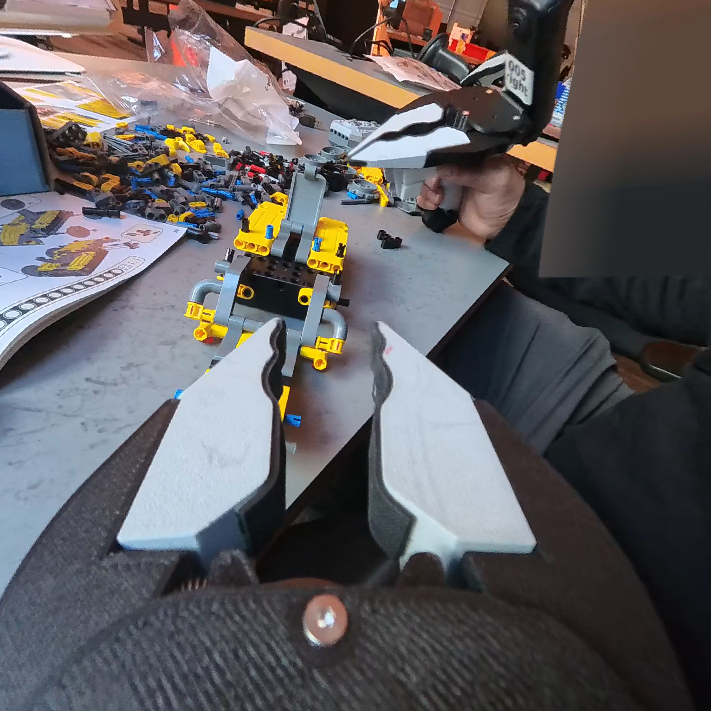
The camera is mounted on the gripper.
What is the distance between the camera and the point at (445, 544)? 6.4 cm.
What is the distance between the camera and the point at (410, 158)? 32.3 cm.
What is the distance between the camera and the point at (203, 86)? 48.8 cm.
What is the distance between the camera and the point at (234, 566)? 5.7 cm.
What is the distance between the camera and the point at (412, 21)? 363.5 cm.
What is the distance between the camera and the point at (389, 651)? 4.7 cm.
